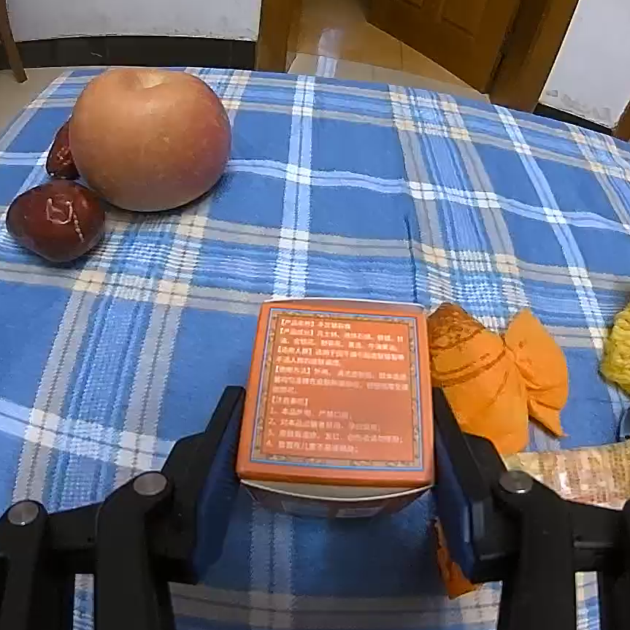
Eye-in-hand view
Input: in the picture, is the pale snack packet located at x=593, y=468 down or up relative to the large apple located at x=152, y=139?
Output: Down.
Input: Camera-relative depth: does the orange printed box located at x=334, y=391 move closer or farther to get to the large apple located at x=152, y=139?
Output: Farther.
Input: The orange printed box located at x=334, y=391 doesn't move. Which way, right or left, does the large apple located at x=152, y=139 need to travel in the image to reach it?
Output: Right.
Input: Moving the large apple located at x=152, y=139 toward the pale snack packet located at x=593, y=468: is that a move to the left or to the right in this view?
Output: Right.
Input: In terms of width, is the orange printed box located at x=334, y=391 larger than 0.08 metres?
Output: No.
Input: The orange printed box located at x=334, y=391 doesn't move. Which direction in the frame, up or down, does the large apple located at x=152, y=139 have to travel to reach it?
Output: Down.
